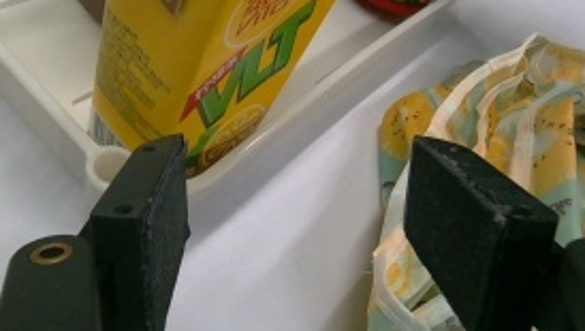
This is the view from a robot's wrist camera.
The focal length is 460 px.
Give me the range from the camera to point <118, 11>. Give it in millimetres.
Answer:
129 millimetres
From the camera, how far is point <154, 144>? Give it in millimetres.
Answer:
97 millimetres
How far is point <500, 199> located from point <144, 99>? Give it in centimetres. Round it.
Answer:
10 centimetres
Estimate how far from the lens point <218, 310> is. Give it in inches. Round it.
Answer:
7 inches
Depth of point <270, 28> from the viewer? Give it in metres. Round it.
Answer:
0.14 metres
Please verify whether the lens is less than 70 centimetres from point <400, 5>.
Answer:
yes
